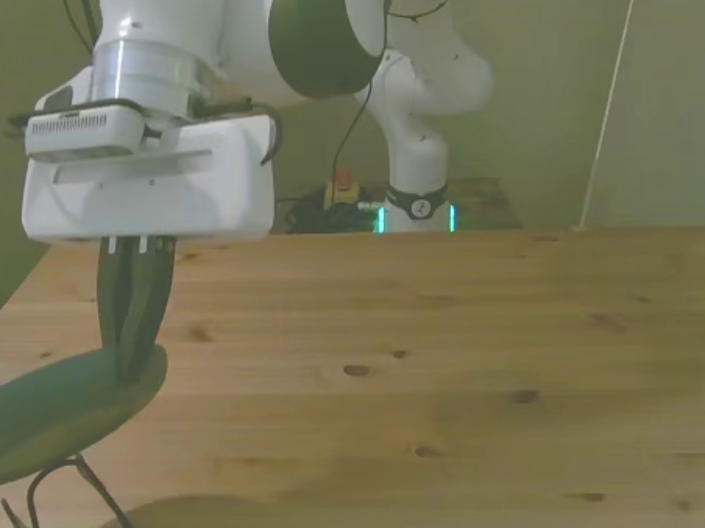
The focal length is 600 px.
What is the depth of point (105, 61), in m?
0.393
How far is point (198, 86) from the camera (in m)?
0.407
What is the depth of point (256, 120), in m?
0.386
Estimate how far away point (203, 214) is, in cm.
37.5
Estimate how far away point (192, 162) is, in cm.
38.4
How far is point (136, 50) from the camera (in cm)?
38.8
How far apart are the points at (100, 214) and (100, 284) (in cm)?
4.8
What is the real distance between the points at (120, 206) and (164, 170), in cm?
4.0
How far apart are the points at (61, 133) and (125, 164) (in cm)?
5.6
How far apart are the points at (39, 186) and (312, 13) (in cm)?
23.1
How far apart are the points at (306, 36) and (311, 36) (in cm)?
0.3
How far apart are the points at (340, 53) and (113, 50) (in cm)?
15.3
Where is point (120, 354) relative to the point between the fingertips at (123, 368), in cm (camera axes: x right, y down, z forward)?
0.2, -1.1, -1.1
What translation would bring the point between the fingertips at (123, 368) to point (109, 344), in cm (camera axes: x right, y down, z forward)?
-0.7, -1.6, -0.7
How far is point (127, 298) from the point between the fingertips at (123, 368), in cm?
4.8
